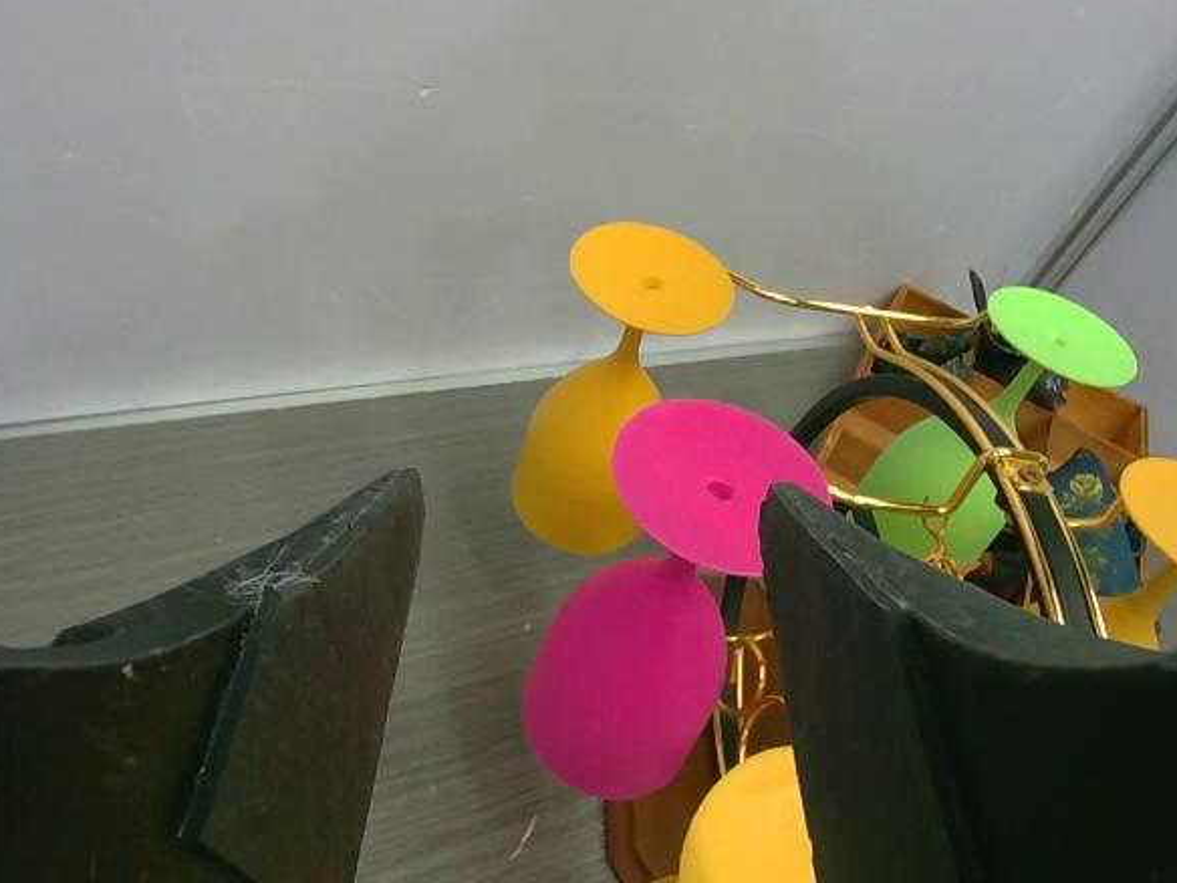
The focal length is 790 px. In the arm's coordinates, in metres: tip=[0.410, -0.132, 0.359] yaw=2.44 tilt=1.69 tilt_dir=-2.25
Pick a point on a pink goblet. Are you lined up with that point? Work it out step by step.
Pink goblet: at (651, 662)
Where the gripper would land, going straight down: below the picture
Error right in the picture ≈ 0.058 m
Error up in the picture ≈ 0.051 m
Picture right, in the arm's axes = (cos(yaw), sin(yaw)) = (cos(2.44), sin(2.44)) = (-0.764, 0.645)
Picture up, in the arm's axes = (-sin(yaw), cos(yaw)) = (-0.645, -0.764)
Move = error right * picture right + error up * picture up = 0.058 * (-0.764, 0.645) + 0.051 * (-0.645, -0.764) = (-0.077, -0.002) m
Goal = tip + move = (0.410, -0.132) + (-0.077, -0.002) = (0.333, -0.134) m
Distance to move = sqrt((-0.077)^2 + (-0.002)^2) = 0.077 m
Lined up (within 0.02 m)? 0.077 >= 0.02, so no
